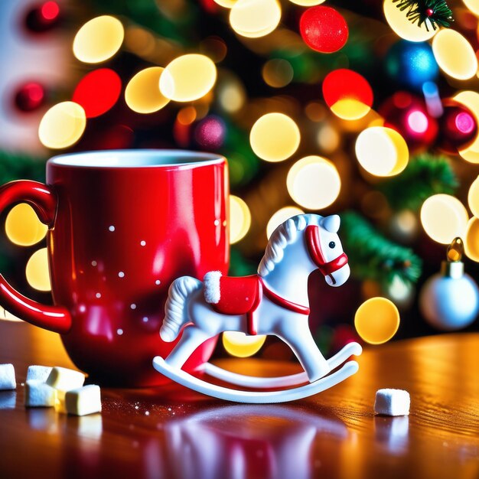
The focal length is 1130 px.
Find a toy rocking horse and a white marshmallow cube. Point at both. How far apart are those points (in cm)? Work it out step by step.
Toy rocking horse: pixel (262, 314), depth: about 48.9 cm
White marshmallow cube: pixel (65, 379), depth: about 49.0 cm
Gap across the image: about 9.0 cm
Depth gap = 49.0 - 48.9 = 0.1 cm
Straight-line distance = sqrt(gap across the image^2 + depth gap^2) = sqrt(9.0^2 + 0.1^2) = 9.0 cm
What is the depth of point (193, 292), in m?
0.49
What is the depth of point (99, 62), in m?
0.70
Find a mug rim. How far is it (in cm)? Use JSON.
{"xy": [135, 159], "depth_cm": 56.1}
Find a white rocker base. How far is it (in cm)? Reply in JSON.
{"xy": [277, 381], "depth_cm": 51.6}
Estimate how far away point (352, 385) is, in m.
0.53
